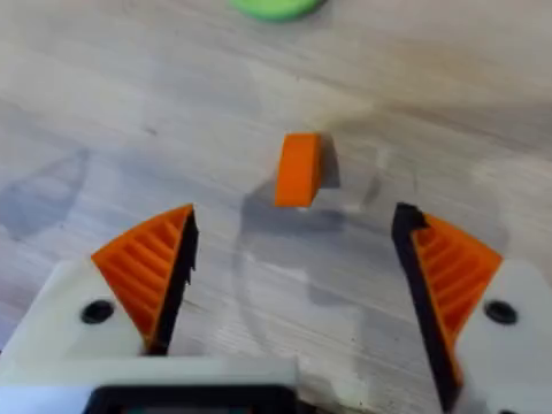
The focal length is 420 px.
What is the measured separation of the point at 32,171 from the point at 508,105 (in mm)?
366

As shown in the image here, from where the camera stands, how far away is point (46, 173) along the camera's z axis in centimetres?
34.8

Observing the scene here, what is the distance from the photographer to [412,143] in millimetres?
295

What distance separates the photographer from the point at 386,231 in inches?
12.19

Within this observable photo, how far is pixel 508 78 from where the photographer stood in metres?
0.28

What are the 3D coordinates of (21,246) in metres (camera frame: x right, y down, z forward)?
(-0.216, 0.034, 0.365)

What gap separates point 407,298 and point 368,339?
46 millimetres

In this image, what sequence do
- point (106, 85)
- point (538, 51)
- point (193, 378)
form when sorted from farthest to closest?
point (106, 85)
point (538, 51)
point (193, 378)

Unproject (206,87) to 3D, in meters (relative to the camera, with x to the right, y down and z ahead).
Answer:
(-0.052, -0.089, 0.314)

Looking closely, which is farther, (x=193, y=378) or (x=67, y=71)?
(x=67, y=71)

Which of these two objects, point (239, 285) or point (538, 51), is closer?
point (538, 51)

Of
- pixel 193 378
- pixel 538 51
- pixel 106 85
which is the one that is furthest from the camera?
pixel 106 85

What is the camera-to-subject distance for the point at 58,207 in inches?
13.86

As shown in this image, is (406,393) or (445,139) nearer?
(445,139)

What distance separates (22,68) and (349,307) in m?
0.32

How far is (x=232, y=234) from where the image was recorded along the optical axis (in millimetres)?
330

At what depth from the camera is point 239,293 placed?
1.109 ft

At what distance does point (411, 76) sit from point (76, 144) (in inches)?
10.27

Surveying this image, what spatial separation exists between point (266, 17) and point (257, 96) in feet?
0.18

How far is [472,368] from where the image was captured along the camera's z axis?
125mm

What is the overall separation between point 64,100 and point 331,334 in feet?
0.92

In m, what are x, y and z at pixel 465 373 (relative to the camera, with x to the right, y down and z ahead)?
(0.056, 0.050, 0.124)

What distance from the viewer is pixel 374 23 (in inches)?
11.28
